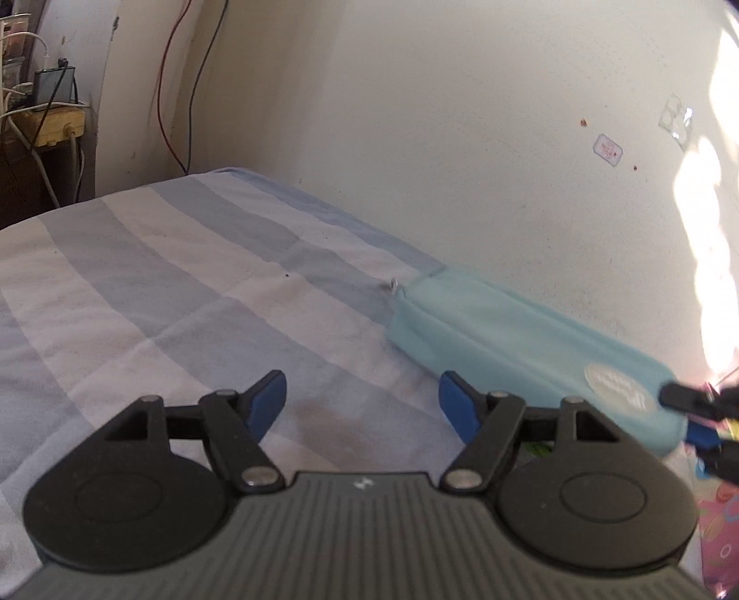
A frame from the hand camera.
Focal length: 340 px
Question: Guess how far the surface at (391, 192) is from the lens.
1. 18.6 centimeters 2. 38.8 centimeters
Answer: 2

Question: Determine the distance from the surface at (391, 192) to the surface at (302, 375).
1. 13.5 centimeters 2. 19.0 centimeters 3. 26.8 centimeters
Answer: 3

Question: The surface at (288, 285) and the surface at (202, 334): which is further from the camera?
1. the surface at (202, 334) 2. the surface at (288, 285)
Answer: 2

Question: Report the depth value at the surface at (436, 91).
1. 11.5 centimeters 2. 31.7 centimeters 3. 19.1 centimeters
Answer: 2

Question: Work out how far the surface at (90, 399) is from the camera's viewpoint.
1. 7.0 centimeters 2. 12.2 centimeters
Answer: 2

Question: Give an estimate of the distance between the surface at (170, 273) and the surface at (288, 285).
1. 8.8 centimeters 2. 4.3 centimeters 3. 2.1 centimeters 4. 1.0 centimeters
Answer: 1

